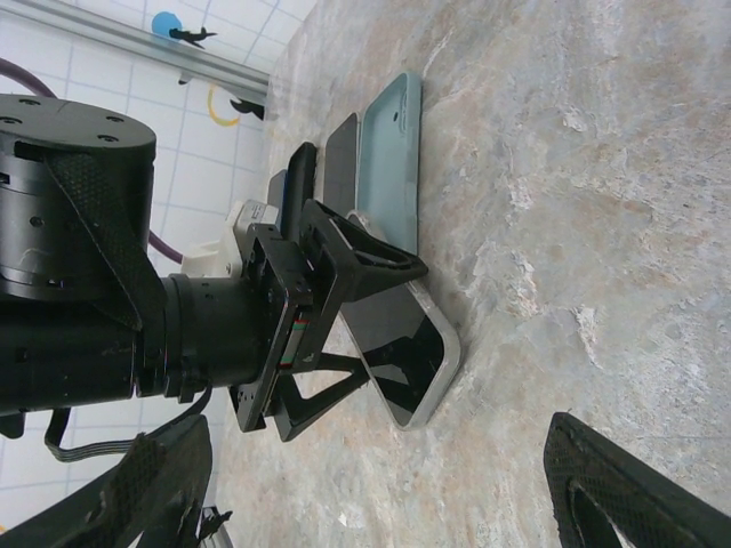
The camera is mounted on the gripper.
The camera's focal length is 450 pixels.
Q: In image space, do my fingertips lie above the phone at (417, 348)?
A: No
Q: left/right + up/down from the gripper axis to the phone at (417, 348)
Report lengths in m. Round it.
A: Right by 0.02 meters / down by 0.08 meters
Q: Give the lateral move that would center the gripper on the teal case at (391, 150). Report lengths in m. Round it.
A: Right by 0.01 meters
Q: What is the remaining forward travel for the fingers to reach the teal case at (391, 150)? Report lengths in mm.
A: 273 millimeters
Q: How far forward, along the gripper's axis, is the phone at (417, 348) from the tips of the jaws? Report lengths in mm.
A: 143 millimeters
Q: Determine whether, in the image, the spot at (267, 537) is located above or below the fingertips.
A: Below
